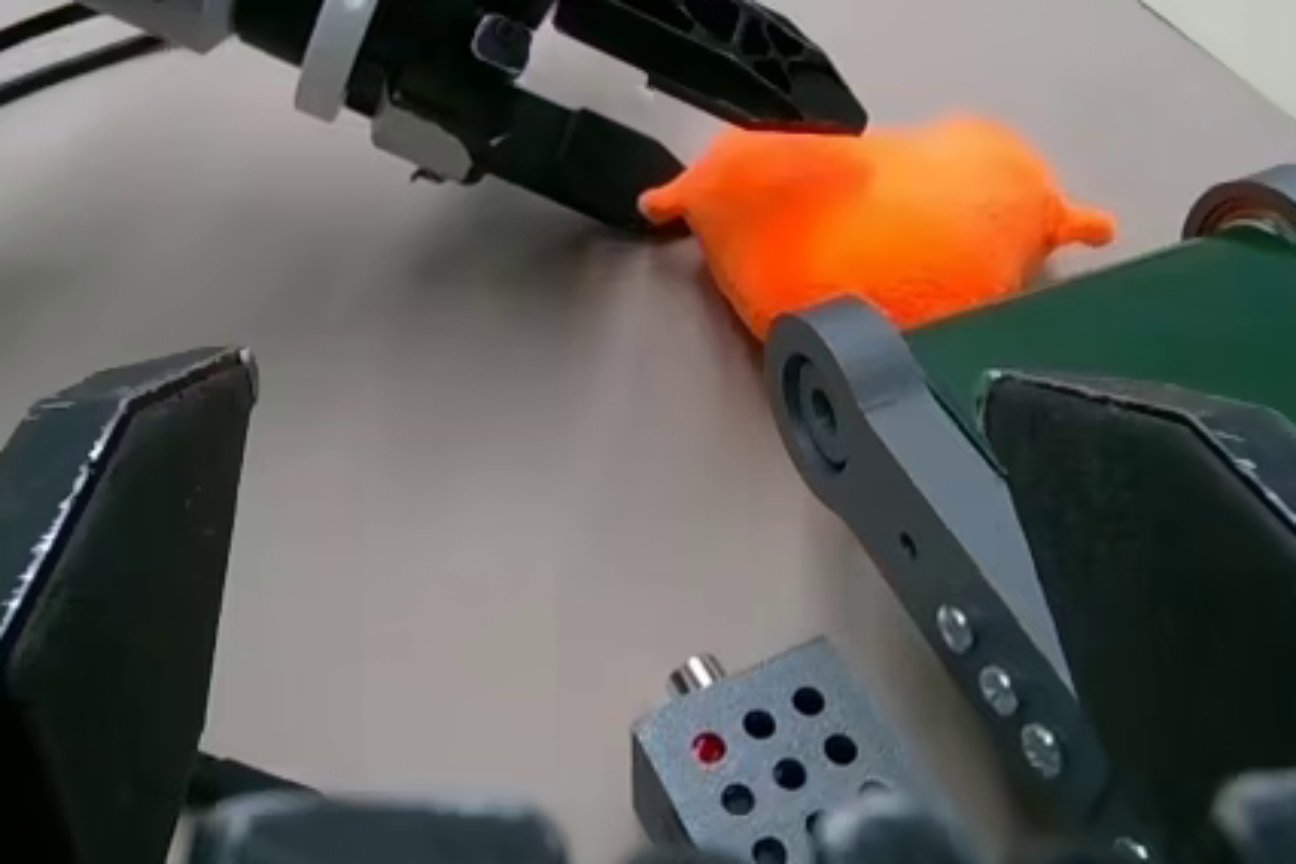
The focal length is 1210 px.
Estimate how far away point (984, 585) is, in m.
0.180
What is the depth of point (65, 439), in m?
0.072
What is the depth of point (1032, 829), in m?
0.211
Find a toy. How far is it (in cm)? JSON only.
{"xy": [932, 220], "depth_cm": 27.2}
